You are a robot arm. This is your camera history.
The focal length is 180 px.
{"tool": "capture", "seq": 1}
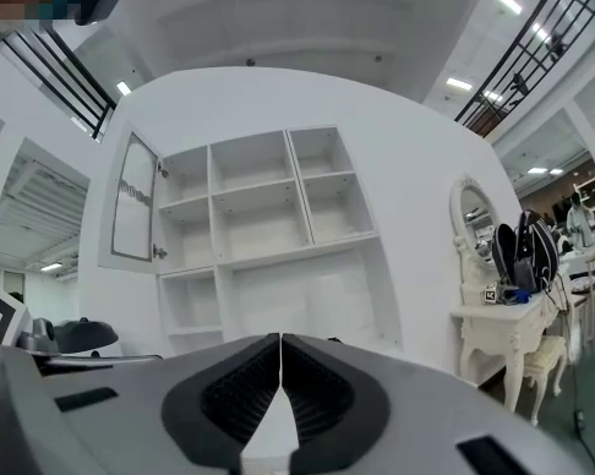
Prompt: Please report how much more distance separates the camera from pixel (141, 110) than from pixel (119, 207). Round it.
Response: Around 0.85 m

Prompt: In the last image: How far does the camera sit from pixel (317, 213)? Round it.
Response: Around 1.05 m

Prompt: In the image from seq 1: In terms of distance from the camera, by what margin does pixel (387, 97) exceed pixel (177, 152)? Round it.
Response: Around 0.59 m

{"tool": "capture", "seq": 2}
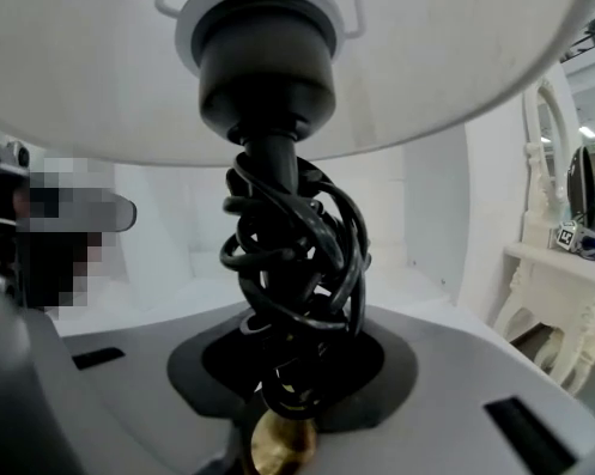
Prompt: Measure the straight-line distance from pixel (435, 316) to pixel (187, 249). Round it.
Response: Around 0.68 m

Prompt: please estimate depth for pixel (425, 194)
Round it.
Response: Around 0.40 m

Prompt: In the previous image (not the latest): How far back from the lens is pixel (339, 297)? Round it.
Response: Around 0.52 m

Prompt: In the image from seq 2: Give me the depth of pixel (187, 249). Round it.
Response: Around 0.54 m

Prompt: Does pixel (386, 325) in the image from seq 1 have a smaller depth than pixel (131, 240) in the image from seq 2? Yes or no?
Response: No

